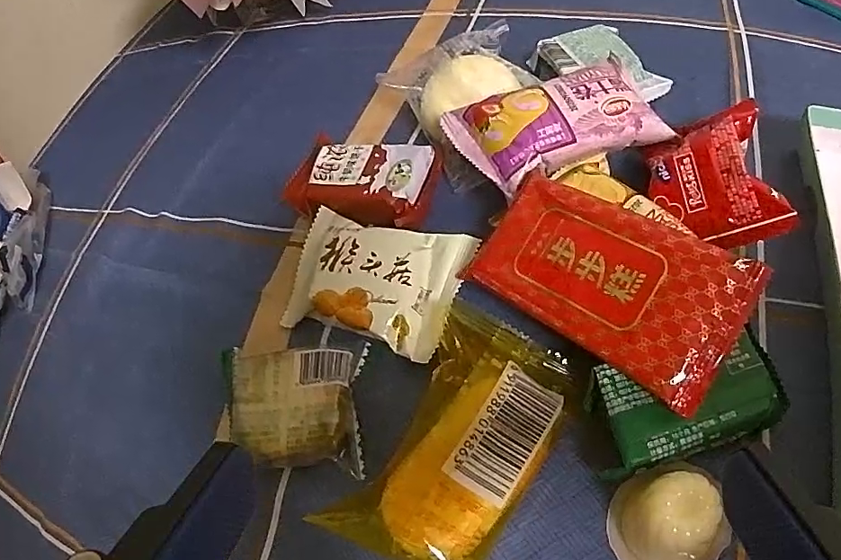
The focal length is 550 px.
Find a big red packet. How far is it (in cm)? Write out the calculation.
Pixel: (620, 284)
Edges: (578, 346), (651, 218)
Span in the image = √((651 − 578)² + (346 − 218)²) = 147 px
Actual span ≈ 5.5 cm
Distance from the camera = focal length × actual span / span in the image = 550 × 5.5 / 147 = 20.6 cm
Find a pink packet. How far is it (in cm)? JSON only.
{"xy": [556, 118], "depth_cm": 24.4}
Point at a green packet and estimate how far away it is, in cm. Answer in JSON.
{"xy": [695, 413], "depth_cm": 18.3}
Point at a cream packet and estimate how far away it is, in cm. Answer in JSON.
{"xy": [376, 291], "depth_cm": 24.3}
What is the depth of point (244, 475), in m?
0.097
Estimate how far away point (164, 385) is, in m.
0.253
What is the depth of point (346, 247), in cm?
25.6
